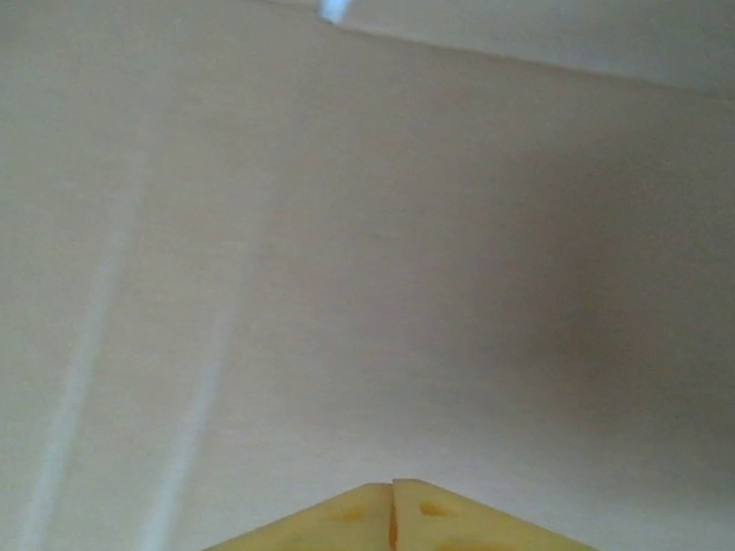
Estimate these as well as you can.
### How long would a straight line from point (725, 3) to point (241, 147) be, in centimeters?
12.7 centimeters

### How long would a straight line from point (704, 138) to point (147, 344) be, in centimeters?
16.3 centimeters

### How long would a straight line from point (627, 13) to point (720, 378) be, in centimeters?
8.5 centimeters

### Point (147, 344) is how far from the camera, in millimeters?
177 millimeters

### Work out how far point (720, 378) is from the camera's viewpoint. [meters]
0.115 meters

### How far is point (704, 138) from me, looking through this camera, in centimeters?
12.1 centimeters

